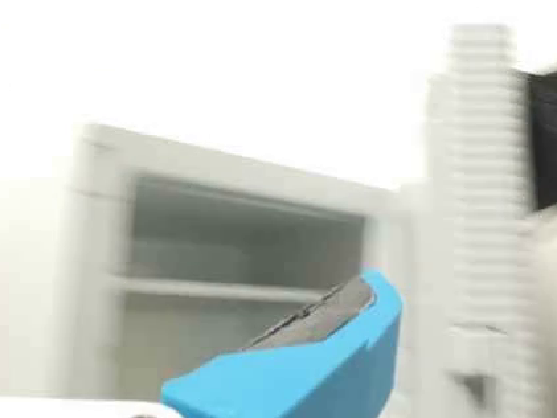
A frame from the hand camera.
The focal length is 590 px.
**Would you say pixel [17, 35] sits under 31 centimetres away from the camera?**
No

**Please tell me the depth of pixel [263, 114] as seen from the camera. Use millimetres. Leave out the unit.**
523

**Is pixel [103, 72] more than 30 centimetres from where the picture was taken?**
Yes

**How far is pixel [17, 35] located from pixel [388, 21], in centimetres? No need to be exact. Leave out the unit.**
33

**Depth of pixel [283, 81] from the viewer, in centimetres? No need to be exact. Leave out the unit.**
54

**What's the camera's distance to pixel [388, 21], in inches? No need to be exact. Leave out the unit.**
23

